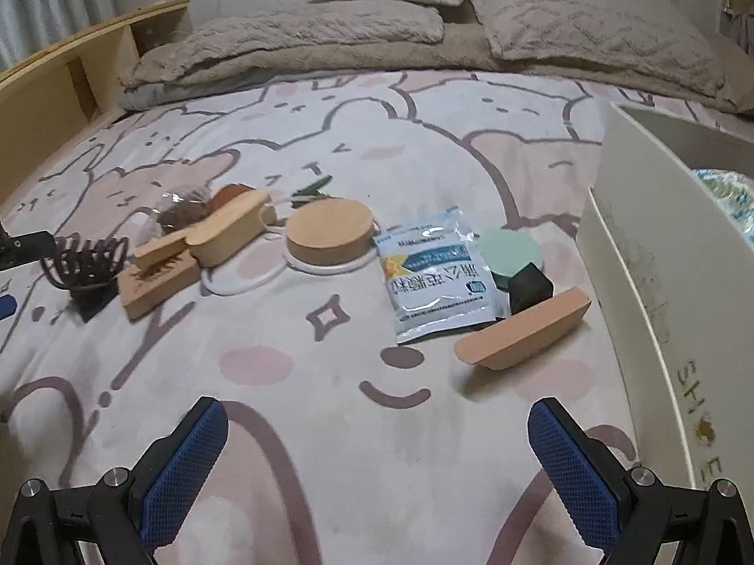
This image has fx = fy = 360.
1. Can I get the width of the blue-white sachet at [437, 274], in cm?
6.7 centimetres
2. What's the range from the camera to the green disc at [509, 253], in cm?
23.0 centimetres
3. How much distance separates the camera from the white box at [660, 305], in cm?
13.4 centimetres
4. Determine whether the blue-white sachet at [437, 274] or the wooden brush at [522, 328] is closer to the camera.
the wooden brush
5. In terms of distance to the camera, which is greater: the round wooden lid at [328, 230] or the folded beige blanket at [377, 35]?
the folded beige blanket
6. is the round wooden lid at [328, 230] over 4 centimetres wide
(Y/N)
Y
